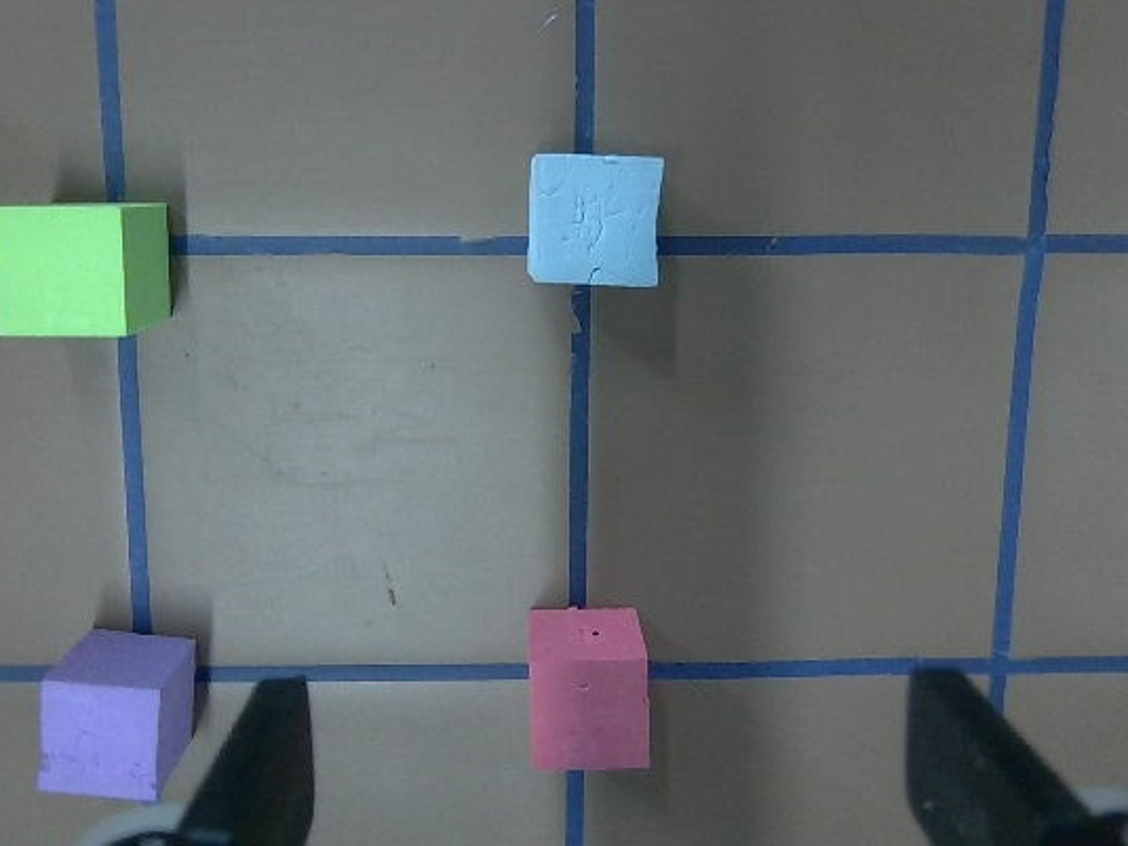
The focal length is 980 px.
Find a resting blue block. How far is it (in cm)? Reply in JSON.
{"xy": [593, 203], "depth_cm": 45.1}
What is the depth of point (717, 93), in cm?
50.1
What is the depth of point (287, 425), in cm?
52.3
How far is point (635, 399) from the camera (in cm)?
52.5
